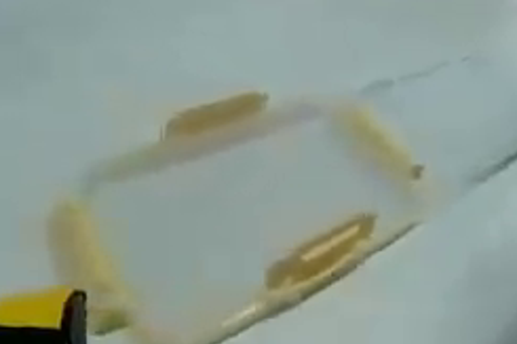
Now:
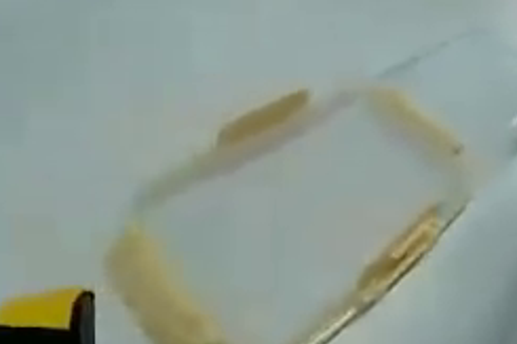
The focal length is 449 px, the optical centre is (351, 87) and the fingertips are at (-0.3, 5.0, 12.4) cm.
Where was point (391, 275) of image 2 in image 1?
[310, 278]
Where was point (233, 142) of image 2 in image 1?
[181, 134]
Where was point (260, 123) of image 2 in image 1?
[210, 119]
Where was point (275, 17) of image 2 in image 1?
[264, 28]
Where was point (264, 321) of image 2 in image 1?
[176, 303]
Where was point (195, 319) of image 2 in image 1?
[110, 289]
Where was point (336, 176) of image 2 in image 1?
[281, 180]
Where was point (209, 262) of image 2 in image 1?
[138, 241]
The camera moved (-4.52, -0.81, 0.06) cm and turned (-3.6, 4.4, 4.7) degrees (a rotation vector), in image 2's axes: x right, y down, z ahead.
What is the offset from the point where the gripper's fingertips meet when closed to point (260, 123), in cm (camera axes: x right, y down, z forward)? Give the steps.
Same point in image 1: (210, 119)
Lens distortion: small
Without the rotation = (210, 119) rotated by (3.6, -4.4, -4.7) degrees = (174, 104)
Disparity in x = 174 - 260 = -86 px
Pixels from centre = 174 - 351 = -177 px
Depth = (focal length · move right - pixels from centre · move ahead) / disparity = (449 · (-4.52) - (-177) · 0.06) / (-86) = (-2029.48 - (-10.62)) / (-86) = -2018.86 / (-86) = 23.5 cm
Right of the camera = (x - centre x) · depth / focal length = (260 - 351) · 23.5 / 449 = -4.8 cm
Down from the camera = (y - centre y) · depth / focal length = (123 - 87) · 23.5 / 449 = 1.9 cm
From the fingertips = (right, down, depth) - fingertips = (-4.8, 1.9, 23.5) - (-0.3, 5.0, 12.4) = (-4.5, -3.1, 11.1) cm
Between the fingers? no
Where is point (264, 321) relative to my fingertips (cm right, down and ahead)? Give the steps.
Same point in image 1: (176, 303)
Lens distortion: too large to triangulate
Estimated depth ≈ 16.6 cm
Right of the camera ≈ -3.6 cm
Down from the camera ≈ 9.7 cm
From the fingertips = (right, down, depth) - fingertips = (-3.6, 9.7, 16.6) - (-0.3, 5.0, 12.4) = (-3.3, 4.7, 4.2) cm
Between the fingers? no
